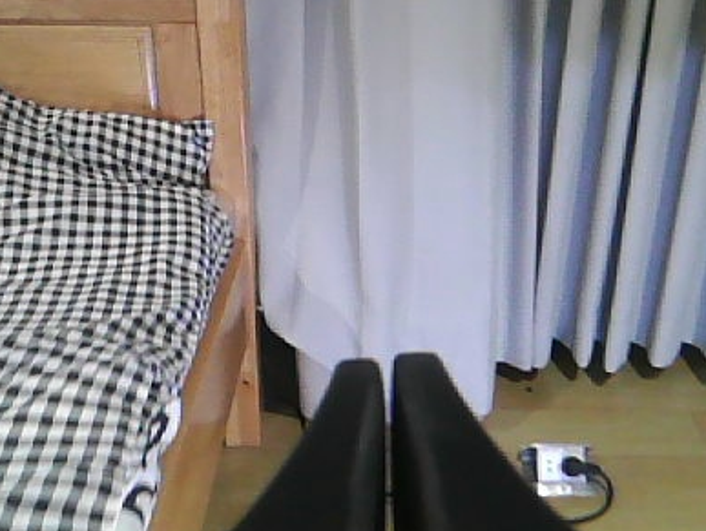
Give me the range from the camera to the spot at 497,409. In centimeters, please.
I'd estimate 170.2 centimeters.

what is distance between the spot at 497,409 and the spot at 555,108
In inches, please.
roughly 22.4 inches

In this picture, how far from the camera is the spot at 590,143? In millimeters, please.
Its depth is about 1592 millimeters.

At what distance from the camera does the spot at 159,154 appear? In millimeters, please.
Roughly 1304 millimeters from the viewpoint.

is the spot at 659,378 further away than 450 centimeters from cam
No

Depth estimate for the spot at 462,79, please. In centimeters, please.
The spot at 462,79 sits about 139.9 centimeters away.

